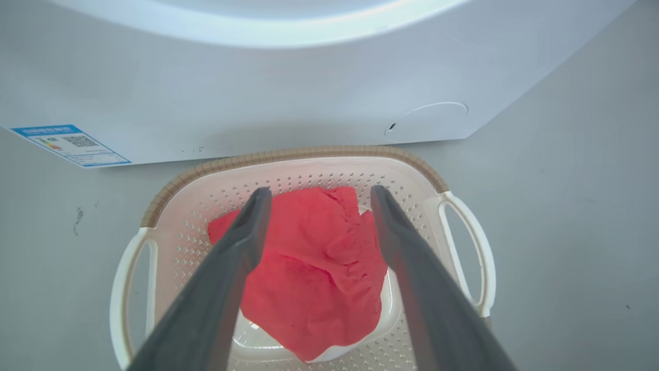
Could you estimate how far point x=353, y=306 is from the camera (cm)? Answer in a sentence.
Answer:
Point x=353, y=306 appears at a camera distance of 24.8 cm.
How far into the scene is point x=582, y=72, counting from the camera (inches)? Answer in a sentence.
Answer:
Seen from the camera, point x=582, y=72 lies at a depth of 22.1 in.
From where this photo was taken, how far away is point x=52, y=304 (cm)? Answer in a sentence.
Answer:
In camera coordinates, point x=52, y=304 has a depth of 32.7 cm.
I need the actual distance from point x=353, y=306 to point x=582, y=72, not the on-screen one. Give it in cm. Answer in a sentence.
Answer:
Measured in 3D, the distance from point x=353, y=306 to point x=582, y=72 is 75.2 cm.
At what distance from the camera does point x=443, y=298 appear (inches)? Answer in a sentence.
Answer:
The depth of point x=443, y=298 is 2.4 in.
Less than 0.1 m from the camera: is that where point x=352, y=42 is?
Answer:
No
